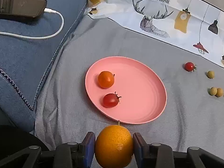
Operator: Looking at the picture, what's the actual width of the red cherry tomato at (110, 100)? No need to be exact.
Robot: 3 centimetres.
Operator: The small orange tomato at (106, 79) — how wide is it in reality? No need to be exact.
Robot: 4 centimetres.
Operator: Which of these two is further from the camera: the phone at (6, 8), the pink plate at (143, 99)?
Robot: The pink plate.
